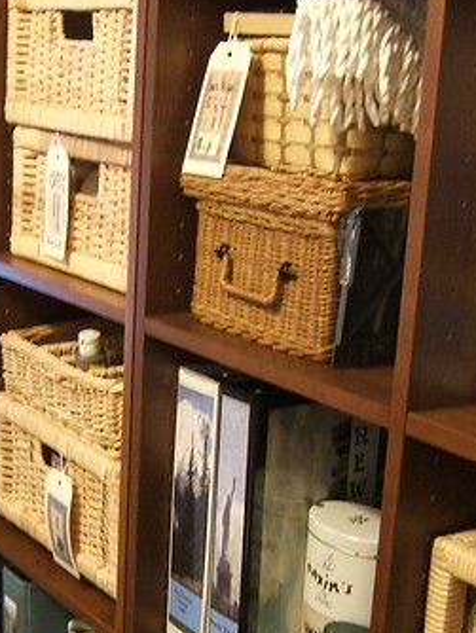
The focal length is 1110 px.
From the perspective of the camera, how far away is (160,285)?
1.30m

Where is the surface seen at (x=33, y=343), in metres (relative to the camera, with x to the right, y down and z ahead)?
(-0.30, 0.04, 1.63)

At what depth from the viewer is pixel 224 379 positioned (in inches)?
49.8

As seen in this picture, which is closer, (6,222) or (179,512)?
(179,512)

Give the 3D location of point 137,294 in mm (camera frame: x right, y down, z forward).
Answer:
(-117, -25, 1301)

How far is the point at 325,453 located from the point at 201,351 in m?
0.20

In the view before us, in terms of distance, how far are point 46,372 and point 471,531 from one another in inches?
28.8

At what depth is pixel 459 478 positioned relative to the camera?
40.0 inches

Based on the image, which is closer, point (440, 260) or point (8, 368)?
point (440, 260)

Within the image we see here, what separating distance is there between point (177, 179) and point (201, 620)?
1.72ft

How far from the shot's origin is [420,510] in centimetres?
99

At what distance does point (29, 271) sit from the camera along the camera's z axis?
1518 mm

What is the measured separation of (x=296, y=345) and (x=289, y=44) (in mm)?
300

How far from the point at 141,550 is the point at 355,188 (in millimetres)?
547

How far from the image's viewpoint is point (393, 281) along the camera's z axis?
1.13m

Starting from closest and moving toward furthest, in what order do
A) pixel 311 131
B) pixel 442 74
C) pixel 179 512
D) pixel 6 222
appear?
pixel 442 74 < pixel 311 131 < pixel 179 512 < pixel 6 222

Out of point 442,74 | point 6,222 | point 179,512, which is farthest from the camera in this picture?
point 6,222

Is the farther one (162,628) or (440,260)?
(162,628)

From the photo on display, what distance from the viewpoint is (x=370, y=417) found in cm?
99

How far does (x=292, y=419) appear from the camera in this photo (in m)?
1.24

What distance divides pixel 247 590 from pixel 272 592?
4 centimetres

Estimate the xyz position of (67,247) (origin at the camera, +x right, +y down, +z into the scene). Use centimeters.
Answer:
(-23, -9, 150)

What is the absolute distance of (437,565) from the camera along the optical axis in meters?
0.99
